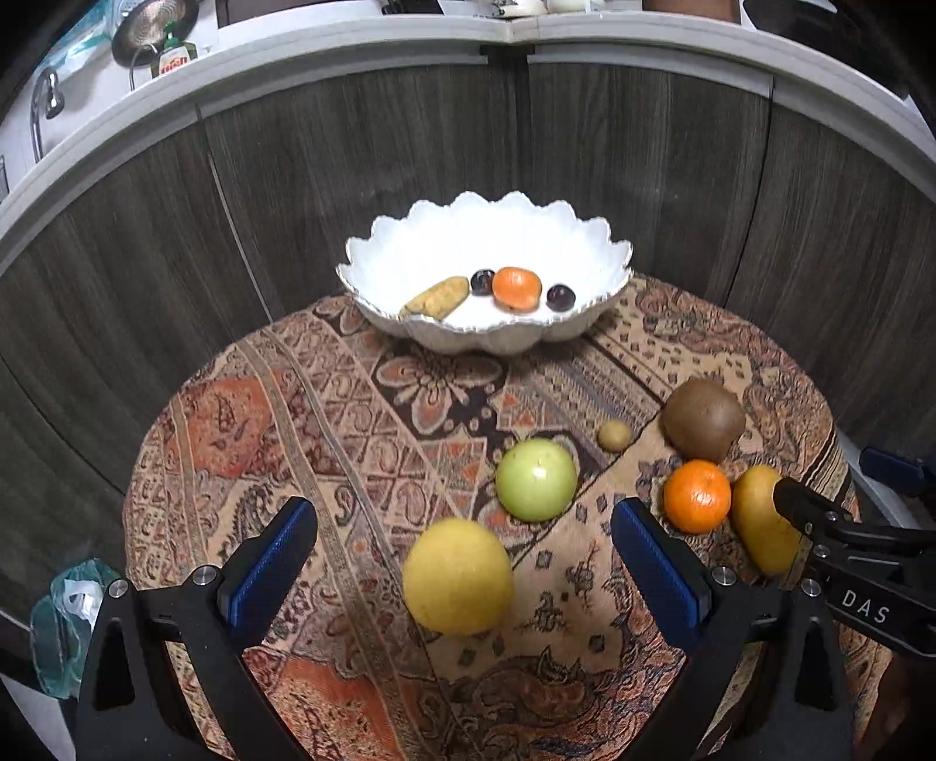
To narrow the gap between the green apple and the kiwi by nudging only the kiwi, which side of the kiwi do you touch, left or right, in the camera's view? right
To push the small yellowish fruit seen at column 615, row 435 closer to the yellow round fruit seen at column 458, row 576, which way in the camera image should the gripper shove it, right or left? left
